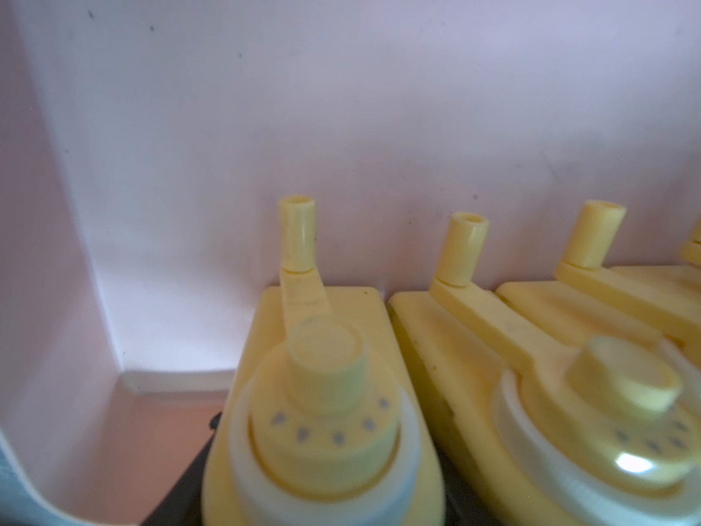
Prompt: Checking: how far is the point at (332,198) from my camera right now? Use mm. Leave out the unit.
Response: 104

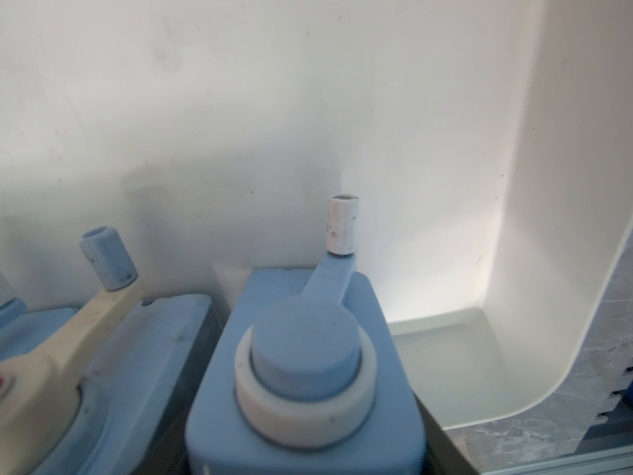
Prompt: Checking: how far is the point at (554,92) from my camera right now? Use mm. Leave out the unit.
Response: 96

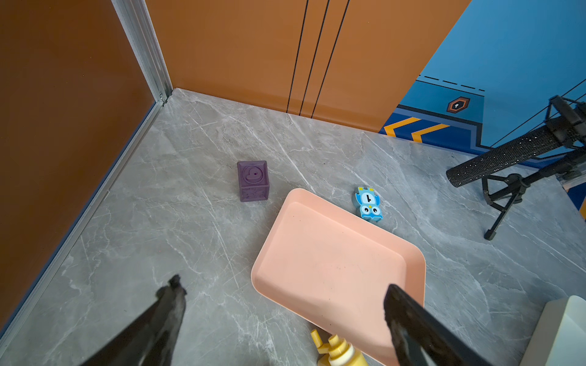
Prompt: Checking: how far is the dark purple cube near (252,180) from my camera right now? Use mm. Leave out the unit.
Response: 373

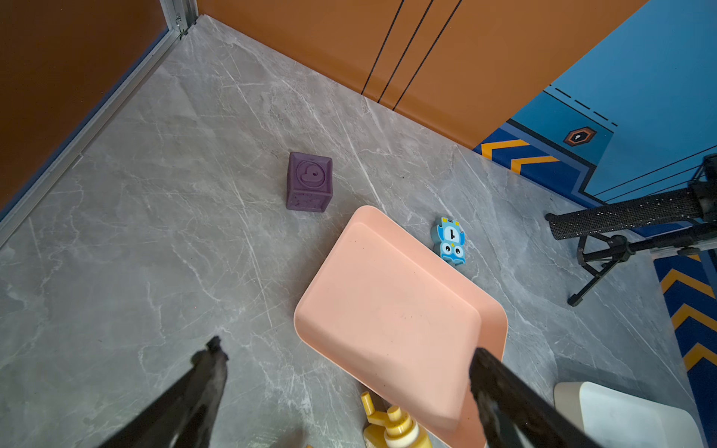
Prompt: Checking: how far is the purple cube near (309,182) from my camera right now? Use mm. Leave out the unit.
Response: 319

